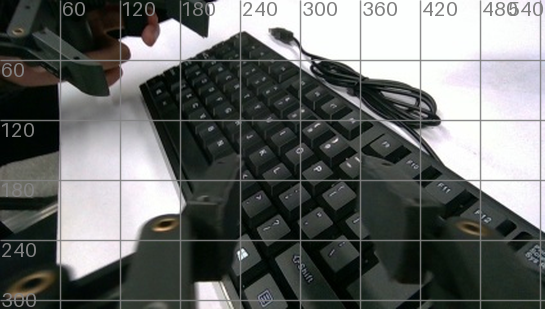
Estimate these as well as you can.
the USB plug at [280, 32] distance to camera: 30.4 centimeters.
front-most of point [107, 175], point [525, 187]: Point [525, 187].
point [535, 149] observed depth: 16.0 centimeters.
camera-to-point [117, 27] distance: 24.3 centimeters.
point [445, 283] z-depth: 6.2 centimeters.
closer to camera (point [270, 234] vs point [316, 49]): Point [270, 234].
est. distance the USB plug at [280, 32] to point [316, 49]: 4.9 centimeters.
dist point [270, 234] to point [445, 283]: 8.9 centimeters.
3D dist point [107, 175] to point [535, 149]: 29.3 centimeters.
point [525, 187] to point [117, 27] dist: 31.4 centimeters.
